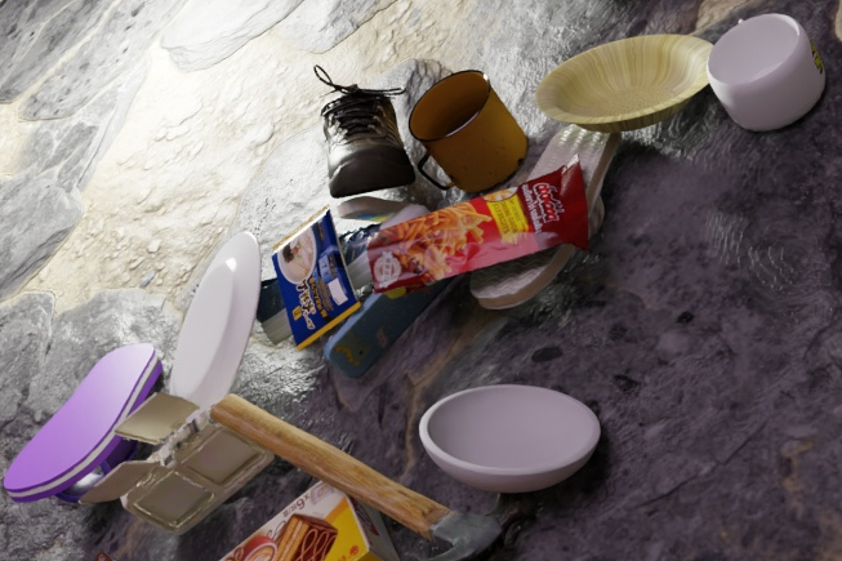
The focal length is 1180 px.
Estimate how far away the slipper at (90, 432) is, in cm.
137.1
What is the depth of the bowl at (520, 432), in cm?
99.0
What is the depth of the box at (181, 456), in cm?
117.1
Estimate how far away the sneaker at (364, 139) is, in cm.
130.0
